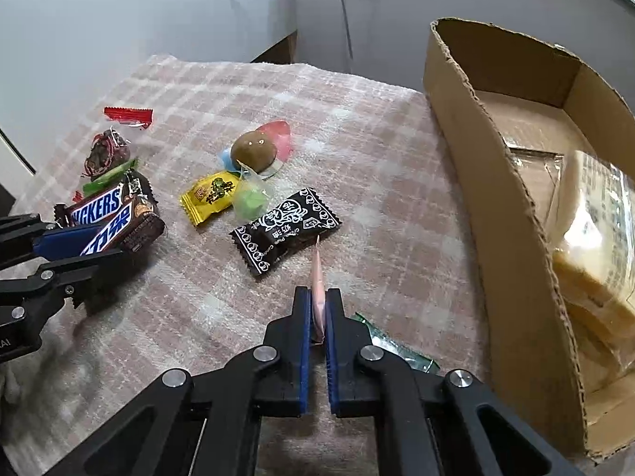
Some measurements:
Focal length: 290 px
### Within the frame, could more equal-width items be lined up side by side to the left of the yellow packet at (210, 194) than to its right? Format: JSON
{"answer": "no"}

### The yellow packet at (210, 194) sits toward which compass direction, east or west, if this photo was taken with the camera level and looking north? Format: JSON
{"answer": "west"}

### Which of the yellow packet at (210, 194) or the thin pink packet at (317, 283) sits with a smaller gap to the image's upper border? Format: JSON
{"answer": "the yellow packet"}

